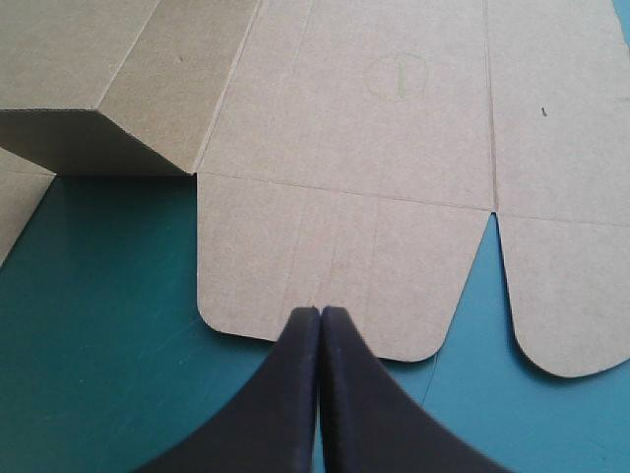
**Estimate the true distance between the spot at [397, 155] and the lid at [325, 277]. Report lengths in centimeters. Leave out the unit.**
10.0

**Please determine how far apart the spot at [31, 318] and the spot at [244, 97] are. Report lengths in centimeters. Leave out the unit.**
19.7

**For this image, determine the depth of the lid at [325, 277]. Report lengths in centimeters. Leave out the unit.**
26.9

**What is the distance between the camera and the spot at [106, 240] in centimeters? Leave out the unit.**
29.5

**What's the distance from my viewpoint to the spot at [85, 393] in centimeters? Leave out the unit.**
24.4

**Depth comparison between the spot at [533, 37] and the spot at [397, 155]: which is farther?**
spot at [533, 37]

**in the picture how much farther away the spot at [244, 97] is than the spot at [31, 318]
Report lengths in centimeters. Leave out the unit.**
8.7

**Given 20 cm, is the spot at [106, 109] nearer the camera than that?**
No

